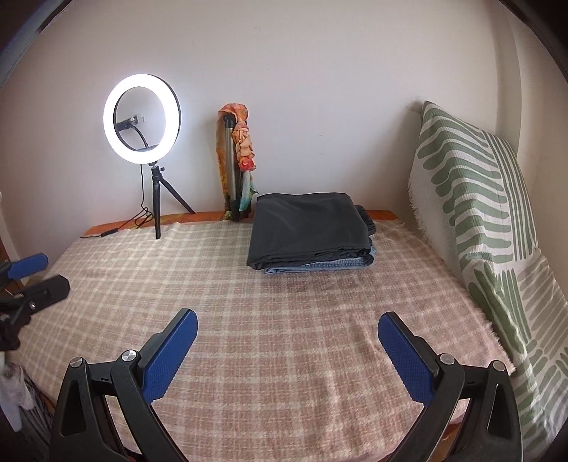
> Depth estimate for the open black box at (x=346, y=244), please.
I can't spot any open black box.
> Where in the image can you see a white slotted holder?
I don't see a white slotted holder.
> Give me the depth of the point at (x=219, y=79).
The depth is 45.0 centimetres.
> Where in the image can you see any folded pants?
(x=306, y=227)
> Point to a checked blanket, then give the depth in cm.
(x=284, y=320), 33.2 centimetres
